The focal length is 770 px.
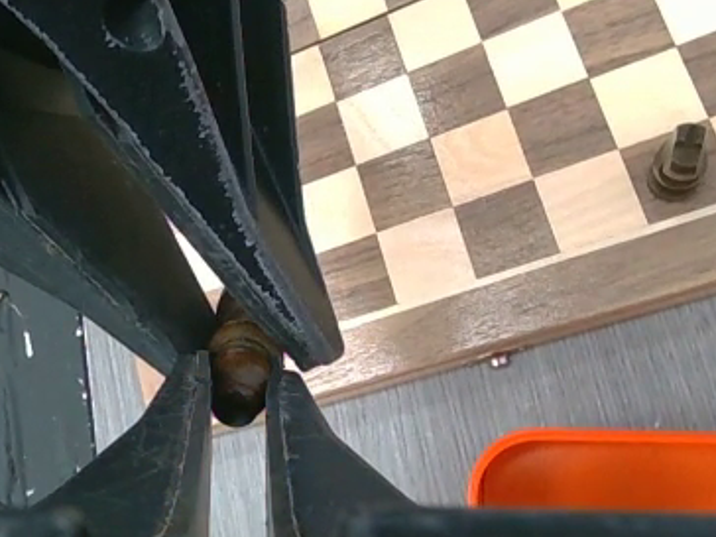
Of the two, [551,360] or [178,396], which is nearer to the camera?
[178,396]

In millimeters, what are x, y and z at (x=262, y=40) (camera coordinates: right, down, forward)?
(-20, -46, 156)

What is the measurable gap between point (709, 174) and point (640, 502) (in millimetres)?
117

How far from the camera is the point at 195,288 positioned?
0.16 meters

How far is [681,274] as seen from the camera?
10.91 inches

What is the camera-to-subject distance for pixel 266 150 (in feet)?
0.51

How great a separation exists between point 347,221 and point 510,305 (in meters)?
0.07

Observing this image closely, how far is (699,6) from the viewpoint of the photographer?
0.965 ft

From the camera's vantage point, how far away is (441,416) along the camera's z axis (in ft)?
1.01

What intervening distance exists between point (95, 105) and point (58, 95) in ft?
0.11

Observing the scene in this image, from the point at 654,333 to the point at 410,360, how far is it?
3.53 inches

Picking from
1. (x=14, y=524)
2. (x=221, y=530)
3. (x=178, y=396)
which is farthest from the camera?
(x=221, y=530)

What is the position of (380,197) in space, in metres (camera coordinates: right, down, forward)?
(0.008, -0.028, 0.307)

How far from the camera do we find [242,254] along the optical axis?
0.13m

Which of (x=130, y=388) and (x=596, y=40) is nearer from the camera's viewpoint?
(x=596, y=40)

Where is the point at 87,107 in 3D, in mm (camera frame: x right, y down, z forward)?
(-40, -24, 109)

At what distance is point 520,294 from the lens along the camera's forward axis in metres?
0.29

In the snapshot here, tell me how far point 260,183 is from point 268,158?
10 millimetres

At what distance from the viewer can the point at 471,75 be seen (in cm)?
30.9

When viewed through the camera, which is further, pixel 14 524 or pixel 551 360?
pixel 551 360

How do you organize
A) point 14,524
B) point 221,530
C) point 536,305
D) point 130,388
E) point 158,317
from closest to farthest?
point 14,524, point 158,317, point 536,305, point 221,530, point 130,388

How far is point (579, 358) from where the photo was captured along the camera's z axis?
0.30 metres

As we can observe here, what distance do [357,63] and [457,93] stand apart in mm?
44
